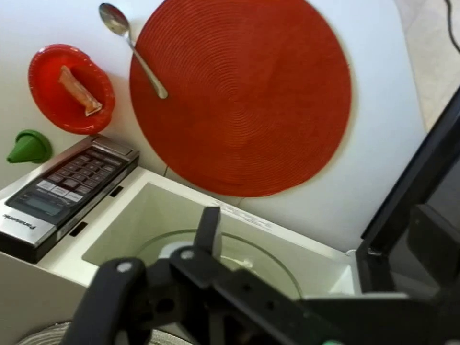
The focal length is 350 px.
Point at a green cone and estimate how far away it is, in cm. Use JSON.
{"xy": [28, 147], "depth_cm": 65.9}
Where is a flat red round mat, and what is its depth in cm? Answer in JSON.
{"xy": [249, 95], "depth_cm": 58.1}
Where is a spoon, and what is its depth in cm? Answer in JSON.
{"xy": [146, 67], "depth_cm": 58.3}
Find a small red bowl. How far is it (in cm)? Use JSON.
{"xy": [50, 91], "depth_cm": 60.8}
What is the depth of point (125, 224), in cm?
55.9
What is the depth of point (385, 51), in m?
0.522
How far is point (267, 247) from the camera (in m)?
0.638
